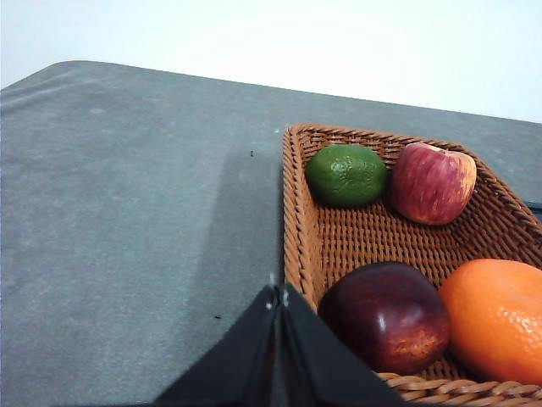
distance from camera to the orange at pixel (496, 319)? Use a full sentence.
The distance between the lens and the orange at pixel (496, 319) is 20 centimeters.
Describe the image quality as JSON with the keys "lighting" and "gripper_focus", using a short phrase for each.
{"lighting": "soft and fairly even", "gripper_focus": "dark and blurry"}
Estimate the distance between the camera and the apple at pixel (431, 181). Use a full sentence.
The apple at pixel (431, 181) is at a depth of 33 centimeters.
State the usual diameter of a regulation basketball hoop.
18 inches (about 46 cm)
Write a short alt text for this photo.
A brown woven basket of colorful fruit sits on a gray surface.
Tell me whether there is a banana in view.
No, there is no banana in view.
